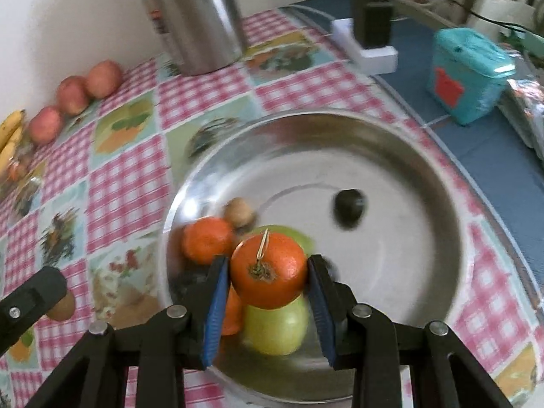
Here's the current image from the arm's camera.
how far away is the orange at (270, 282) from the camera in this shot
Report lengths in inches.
4.1 in
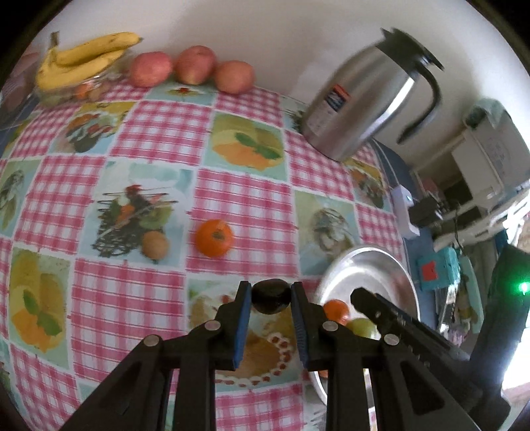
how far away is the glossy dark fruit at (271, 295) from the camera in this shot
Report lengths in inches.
4.8 in
